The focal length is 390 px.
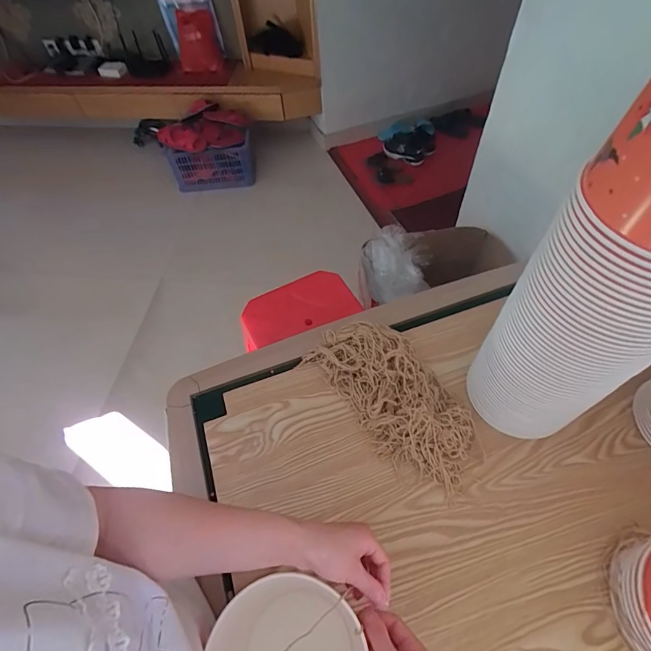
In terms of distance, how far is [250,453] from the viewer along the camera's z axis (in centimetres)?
62.5

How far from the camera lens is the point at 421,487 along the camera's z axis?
22.88 inches

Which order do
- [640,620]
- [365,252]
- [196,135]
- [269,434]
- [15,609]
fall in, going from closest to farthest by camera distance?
[15,609], [640,620], [269,434], [365,252], [196,135]

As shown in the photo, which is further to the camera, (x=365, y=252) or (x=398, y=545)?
(x=365, y=252)

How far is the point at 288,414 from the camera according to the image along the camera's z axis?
0.66 m

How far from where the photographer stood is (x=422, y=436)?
22.69 inches

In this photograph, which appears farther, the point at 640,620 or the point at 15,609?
the point at 640,620

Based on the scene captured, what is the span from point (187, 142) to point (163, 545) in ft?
7.12

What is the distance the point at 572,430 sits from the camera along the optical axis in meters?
0.61

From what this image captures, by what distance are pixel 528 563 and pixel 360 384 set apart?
13.08 inches

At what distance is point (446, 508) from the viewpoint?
0.56m

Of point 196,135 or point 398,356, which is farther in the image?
point 196,135

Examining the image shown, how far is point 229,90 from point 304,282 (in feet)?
5.57

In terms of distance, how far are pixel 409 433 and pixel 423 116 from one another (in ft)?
7.24

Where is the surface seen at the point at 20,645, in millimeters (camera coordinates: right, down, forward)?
(-165, 173, 210)

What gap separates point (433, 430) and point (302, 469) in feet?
0.69

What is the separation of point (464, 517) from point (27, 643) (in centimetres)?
50.9

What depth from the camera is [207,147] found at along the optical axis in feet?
6.73

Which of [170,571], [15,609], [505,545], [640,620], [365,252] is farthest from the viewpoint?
[365,252]

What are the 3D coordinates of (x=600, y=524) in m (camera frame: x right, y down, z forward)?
(0.381, 0.276, 0.538)

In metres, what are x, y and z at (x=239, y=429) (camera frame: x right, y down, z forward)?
(-0.143, 0.174, 0.648)

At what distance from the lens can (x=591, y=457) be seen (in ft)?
1.93

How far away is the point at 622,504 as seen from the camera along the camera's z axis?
550 mm
